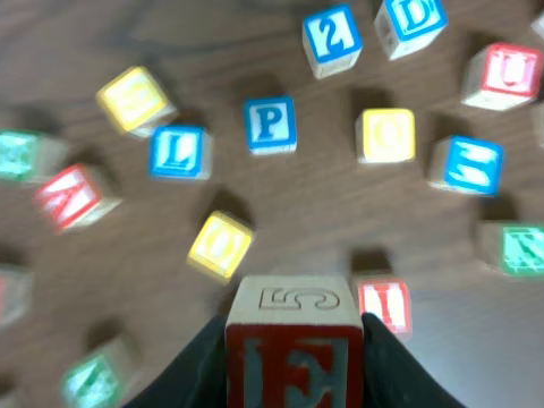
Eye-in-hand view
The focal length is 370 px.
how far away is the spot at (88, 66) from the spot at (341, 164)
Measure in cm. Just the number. 18.9
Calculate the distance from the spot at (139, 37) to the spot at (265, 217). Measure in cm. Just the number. 15.3
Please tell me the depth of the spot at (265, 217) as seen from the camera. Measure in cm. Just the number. 25.6
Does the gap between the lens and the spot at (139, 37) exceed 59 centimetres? no
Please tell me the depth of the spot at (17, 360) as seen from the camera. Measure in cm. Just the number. 26.7
